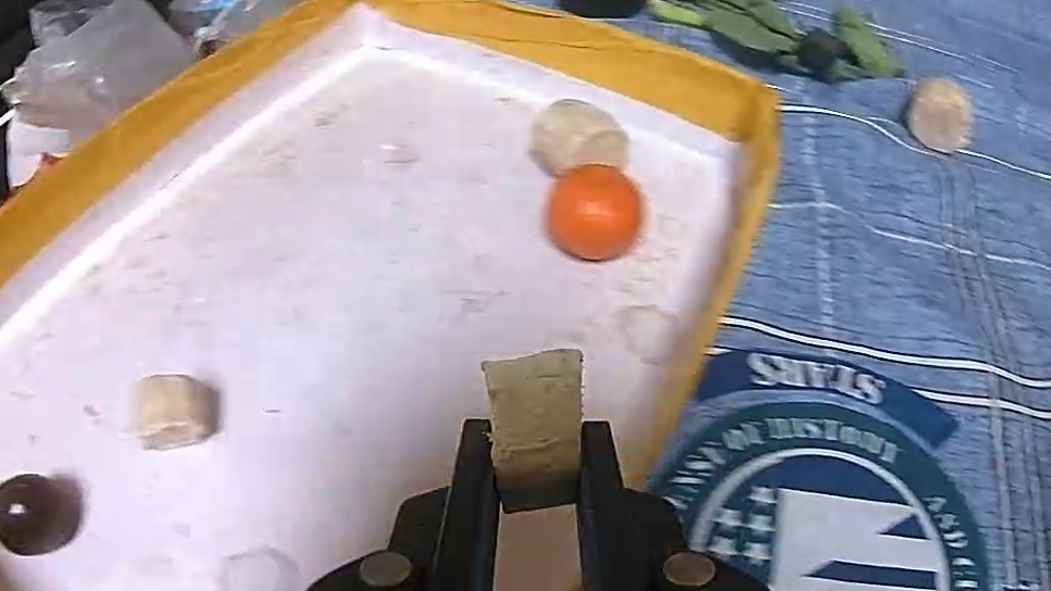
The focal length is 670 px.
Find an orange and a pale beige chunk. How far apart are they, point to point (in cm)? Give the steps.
Orange: pixel (595, 210), depth ≈ 21.4 cm
Pale beige chunk: pixel (535, 413), depth ≈ 10.2 cm
Offset across the image ≈ 4.5 cm
Depth offset = 21.4 - 10.2 = 11.2 cm
Straight-line distance = sqrt(offset across the image^2 + depth offset^2) = sqrt(4.5^2 + 11.2^2) = 12.1 cm
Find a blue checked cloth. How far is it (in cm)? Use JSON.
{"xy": [1033, 139], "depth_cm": 30.0}
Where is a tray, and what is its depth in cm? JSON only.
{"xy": [745, 96], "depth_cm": 25.1}
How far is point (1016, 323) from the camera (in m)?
0.214
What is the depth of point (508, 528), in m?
0.163
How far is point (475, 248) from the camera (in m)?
0.230
